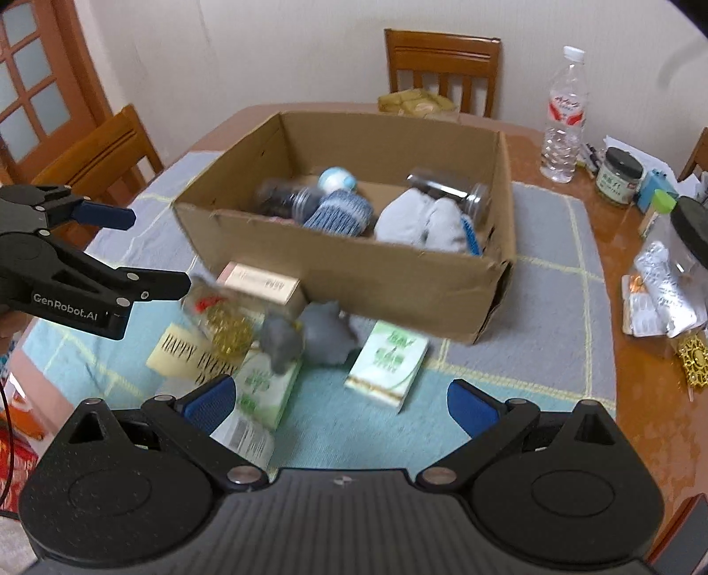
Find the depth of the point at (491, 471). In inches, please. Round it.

2 inches

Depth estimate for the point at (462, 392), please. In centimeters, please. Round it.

12 centimeters

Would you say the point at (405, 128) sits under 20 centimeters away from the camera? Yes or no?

no

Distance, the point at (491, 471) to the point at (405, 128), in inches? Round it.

15 inches

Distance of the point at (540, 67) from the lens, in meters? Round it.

0.74 meters

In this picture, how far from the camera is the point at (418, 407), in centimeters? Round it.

25 centimeters

